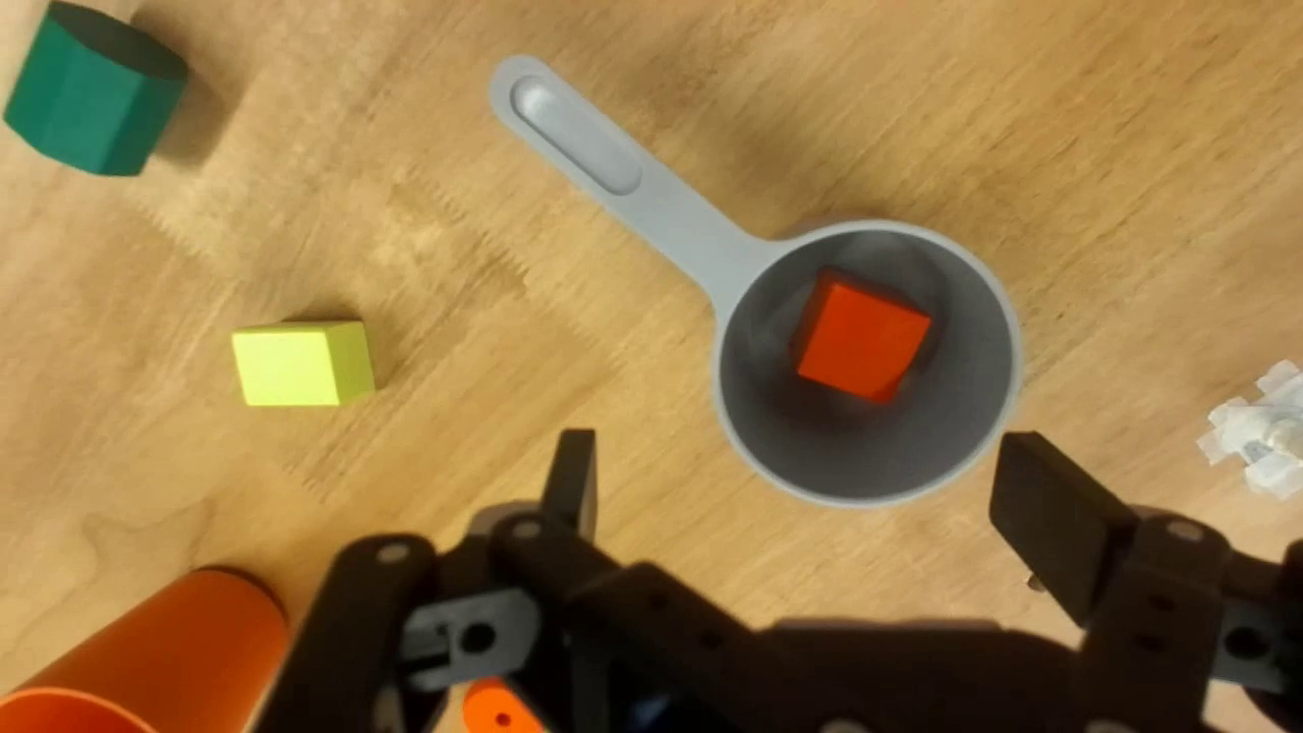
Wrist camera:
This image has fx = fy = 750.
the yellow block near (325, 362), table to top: 0.029 m.
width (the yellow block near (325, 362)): 0.029 m.
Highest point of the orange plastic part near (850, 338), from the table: 0.039 m.
